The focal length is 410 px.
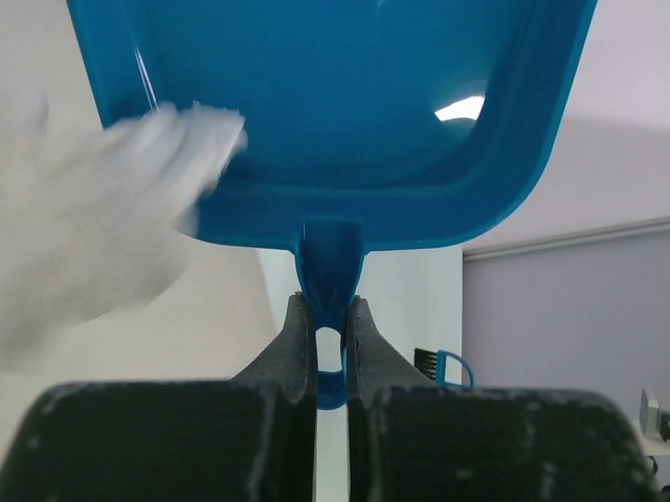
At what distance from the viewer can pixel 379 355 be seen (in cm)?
9.3

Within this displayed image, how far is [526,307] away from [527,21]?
1.128 metres

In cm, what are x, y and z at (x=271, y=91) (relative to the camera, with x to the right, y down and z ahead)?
(-1.9, -4.7, 11.7)

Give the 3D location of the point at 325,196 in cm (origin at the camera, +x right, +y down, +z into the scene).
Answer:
(-0.4, -1.8, 12.3)

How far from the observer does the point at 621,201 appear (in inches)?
36.79

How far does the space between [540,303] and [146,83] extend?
116.3 centimetres

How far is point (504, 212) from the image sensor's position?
109mm

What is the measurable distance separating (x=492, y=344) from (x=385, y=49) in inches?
44.62

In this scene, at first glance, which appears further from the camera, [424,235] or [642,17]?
[642,17]

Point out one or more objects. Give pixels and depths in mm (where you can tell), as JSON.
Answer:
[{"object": "blue dustpan", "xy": [335, 105], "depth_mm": 117}, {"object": "blurred white paper wad", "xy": [94, 241]}]

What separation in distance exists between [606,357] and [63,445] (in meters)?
1.156

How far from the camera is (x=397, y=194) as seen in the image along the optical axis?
0.121m

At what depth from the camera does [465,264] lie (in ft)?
4.197

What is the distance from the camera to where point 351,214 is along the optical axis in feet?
0.393

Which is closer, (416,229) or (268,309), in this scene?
(416,229)

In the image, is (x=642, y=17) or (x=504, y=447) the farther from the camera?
(x=642, y=17)

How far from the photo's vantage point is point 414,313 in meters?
0.883

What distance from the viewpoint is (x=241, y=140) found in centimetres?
12.3
